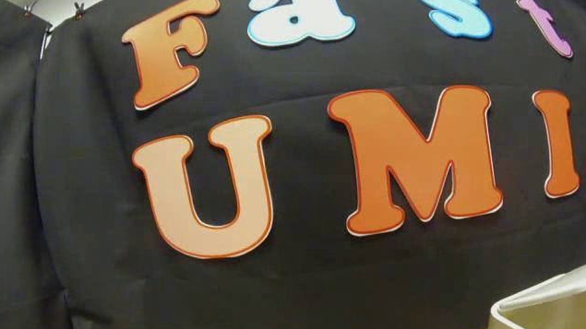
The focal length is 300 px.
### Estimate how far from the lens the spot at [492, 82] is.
0.514 m, roughly.

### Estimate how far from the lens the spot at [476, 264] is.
0.519 m, roughly.

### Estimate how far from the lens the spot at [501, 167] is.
0.514 m, roughly.

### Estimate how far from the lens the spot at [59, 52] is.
0.676 m, roughly.

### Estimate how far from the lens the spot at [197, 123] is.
0.600 m, roughly.

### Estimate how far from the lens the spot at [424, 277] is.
0.528 m, roughly.

